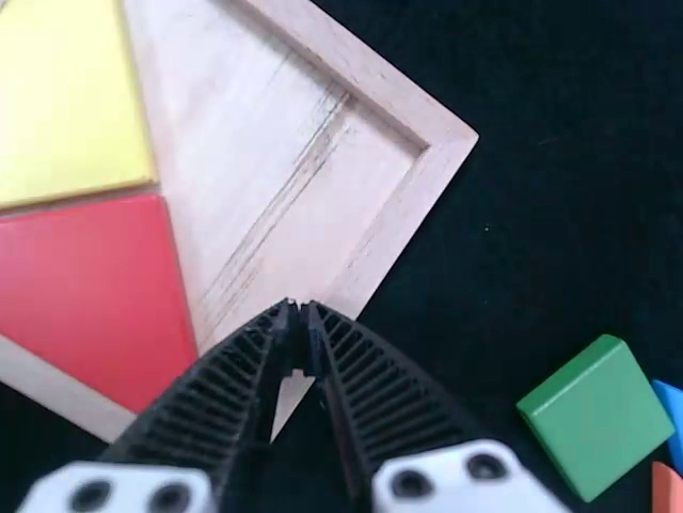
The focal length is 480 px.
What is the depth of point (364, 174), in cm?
13.6
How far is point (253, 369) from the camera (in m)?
0.10
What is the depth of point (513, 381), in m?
0.14
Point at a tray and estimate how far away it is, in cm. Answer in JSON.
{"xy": [321, 160], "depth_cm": 13.5}
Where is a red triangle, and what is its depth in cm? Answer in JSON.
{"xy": [86, 290], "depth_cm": 12.2}
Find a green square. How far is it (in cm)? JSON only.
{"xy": [597, 418], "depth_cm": 13.8}
